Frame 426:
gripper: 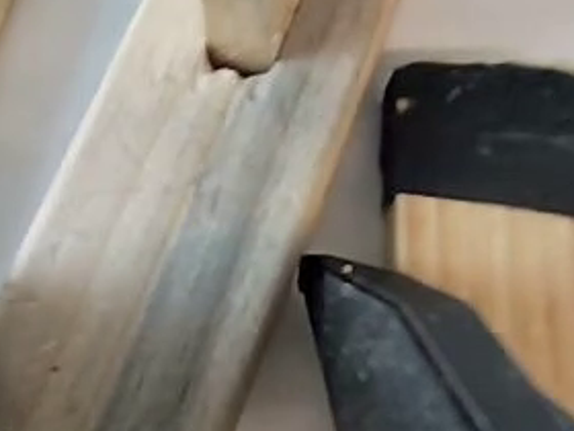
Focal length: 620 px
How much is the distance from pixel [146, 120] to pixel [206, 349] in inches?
1.5
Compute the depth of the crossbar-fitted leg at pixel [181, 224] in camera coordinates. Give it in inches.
3.7
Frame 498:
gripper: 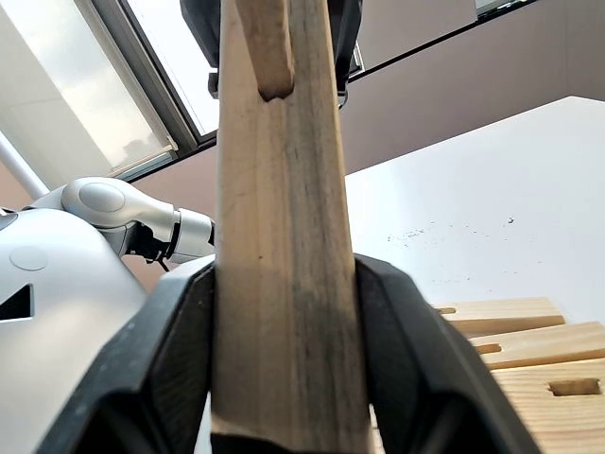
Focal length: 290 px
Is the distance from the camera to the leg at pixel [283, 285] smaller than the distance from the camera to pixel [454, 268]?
yes
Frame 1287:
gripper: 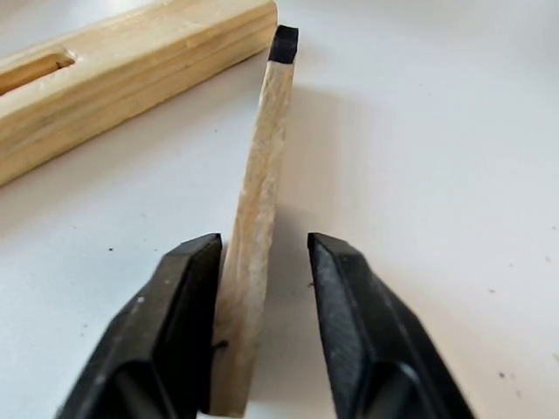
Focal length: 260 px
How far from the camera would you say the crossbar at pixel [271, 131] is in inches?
3.9
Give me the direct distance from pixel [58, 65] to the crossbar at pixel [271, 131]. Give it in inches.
4.2
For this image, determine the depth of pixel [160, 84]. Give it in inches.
5.4
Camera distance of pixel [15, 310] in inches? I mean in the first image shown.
3.5
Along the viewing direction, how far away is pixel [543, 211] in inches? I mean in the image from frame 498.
17.2
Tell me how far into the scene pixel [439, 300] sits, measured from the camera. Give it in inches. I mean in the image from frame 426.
3.1
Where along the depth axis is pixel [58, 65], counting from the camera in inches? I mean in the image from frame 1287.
4.7
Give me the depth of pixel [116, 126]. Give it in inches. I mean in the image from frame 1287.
5.3
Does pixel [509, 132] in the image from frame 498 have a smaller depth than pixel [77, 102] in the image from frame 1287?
no
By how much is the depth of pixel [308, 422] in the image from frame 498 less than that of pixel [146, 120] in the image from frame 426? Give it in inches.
1.1
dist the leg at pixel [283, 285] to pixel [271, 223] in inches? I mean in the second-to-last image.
0.8
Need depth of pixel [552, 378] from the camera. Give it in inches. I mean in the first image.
3.7
